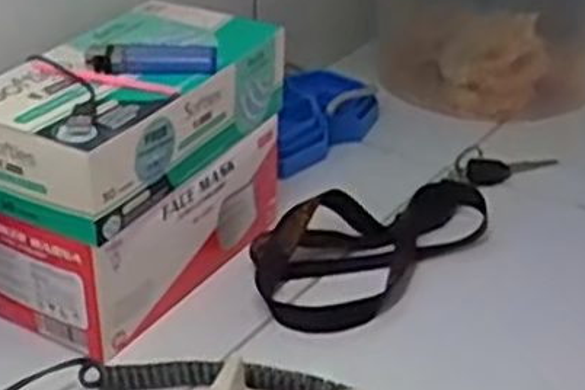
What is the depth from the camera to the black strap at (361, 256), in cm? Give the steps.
Opposite edges: (274, 319), (466, 182)
Actual size across the line of sight: about 16.3 cm
Apparent size = sqrt((466 - 274)^2 + (319 - 182)^2) = 236 px
Focal length: about 960 px
Distance from the camera = focal length * actual size / apparent size = 960 * 16.3 / 236 = 66.3 cm
